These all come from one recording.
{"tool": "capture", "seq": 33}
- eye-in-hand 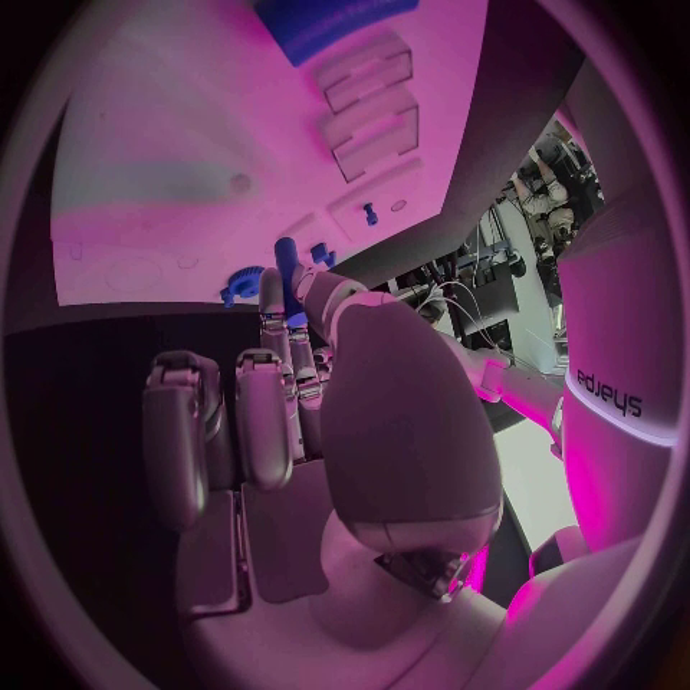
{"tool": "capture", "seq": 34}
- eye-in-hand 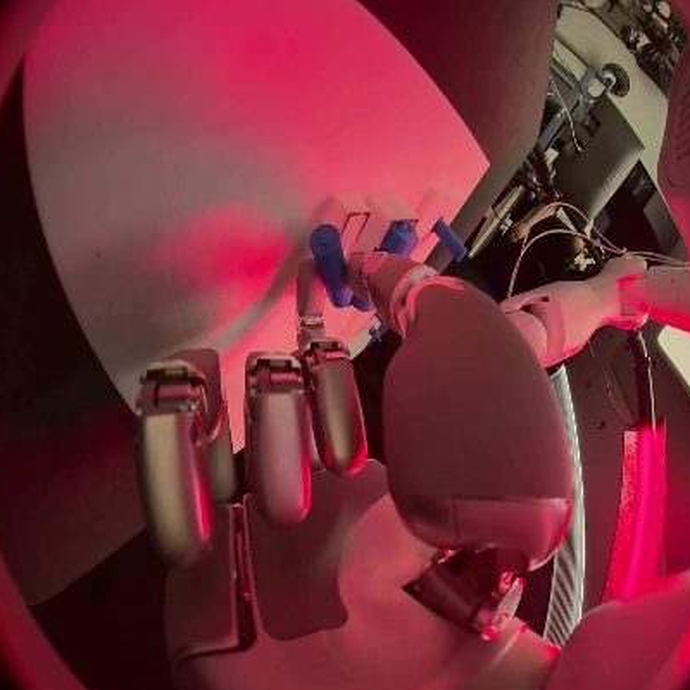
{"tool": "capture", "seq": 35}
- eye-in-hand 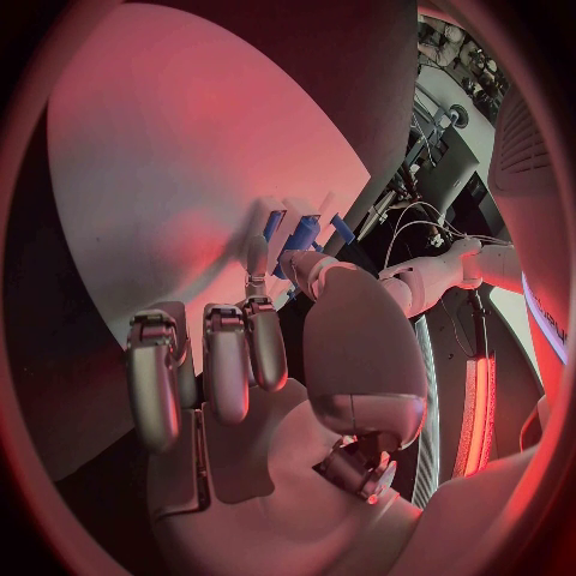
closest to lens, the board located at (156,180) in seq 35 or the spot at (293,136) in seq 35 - The board located at (156,180) in seq 35.
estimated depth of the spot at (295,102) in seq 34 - 6 centimeters.
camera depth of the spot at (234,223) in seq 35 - 11 centimeters.
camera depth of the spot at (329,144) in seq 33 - 11 centimeters.
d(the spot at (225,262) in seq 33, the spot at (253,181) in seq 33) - 11 centimeters.
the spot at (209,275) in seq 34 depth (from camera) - 8 centimeters.
